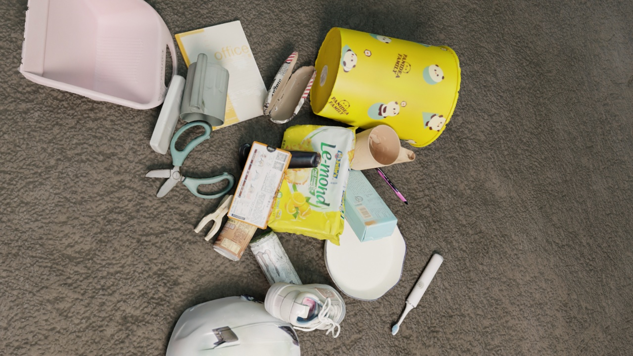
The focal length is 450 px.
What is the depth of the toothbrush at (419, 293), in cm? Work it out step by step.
Edges: (439, 254), (392, 335)
Real size parallel to the image plane ≈ 21.8 cm
Size in pixels = √((439 - 392)² + (335 - 254)²) = 94 px
Depth = focal length · real size / size in pixels = 450 · 21.8 / 94 = 104.4 cm
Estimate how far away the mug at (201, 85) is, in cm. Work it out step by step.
Edges: (201, 53), (190, 122)
Real size parallel to the image plane ≈ 13.2 cm
Size in pixels = √((201 - 190)² + (122 - 53)²) = 70 px
Depth = focal length · real size / size in pixels = 450 · 13.2 / 70 = 84.9 cm
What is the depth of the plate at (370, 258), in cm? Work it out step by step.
Edges: (324, 258), (404, 258)
Real size parallel to the image plane ≈ 17.8 cm
Size in pixels = 404 - 324 = 80 px
Depth = focal length · real size / size in pixels = 450 · 17.8 / 80 = 100.1 cm
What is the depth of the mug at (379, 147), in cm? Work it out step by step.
Edges: (350, 167), (415, 154)
Real size parallel to the image plane ≈ 14.1 cm
Size in pixels = √((415 - 350)² + (167 - 154)²) = 66 px
Depth = focal length · real size / size in pixels = 450 · 14.1 / 66 = 96.1 cm
